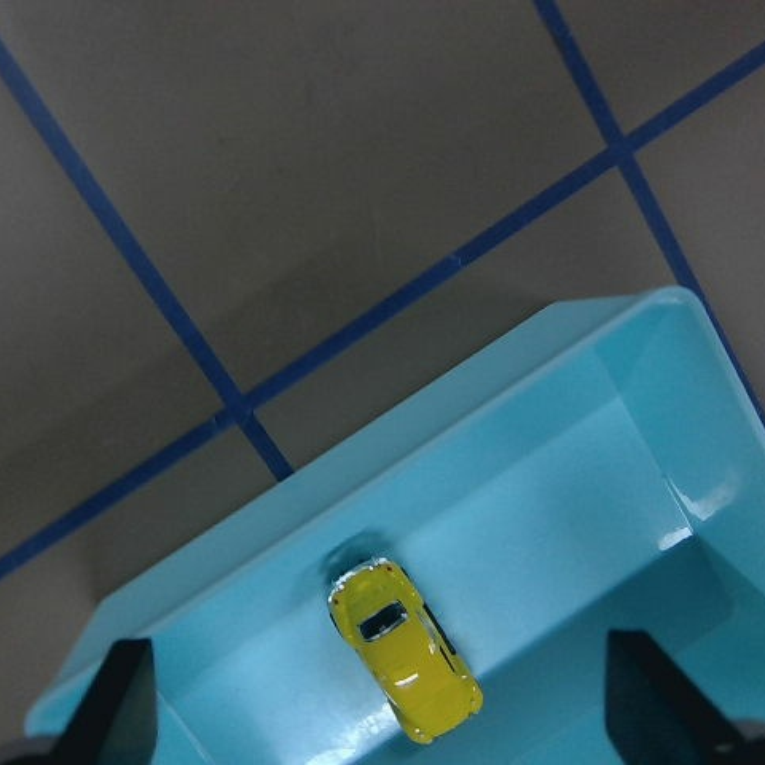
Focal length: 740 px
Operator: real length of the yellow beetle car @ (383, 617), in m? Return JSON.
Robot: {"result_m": 0.104}
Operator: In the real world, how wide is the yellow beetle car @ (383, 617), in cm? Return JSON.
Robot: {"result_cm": 4.2}
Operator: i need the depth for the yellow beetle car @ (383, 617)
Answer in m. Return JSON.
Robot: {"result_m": 0.382}
